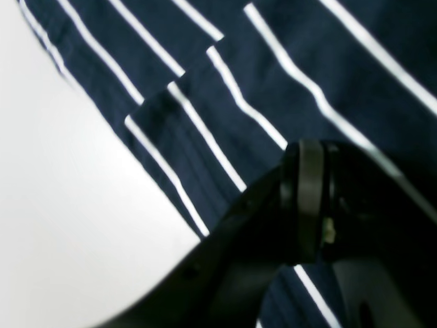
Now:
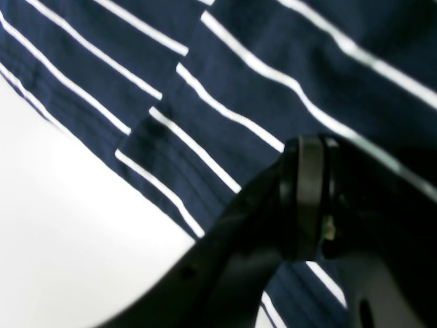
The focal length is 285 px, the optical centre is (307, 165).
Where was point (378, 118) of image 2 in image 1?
moved
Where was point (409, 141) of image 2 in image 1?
moved
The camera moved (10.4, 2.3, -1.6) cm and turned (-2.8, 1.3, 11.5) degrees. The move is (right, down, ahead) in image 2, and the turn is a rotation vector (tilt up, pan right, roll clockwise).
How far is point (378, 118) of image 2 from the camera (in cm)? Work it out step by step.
In image 1: it moved, so can't triangulate
Estimated depth ≈ 11.1 cm
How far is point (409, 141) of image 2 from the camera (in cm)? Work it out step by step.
In image 1: it moved, so can't triangulate
Estimated depth ≈ 10.9 cm
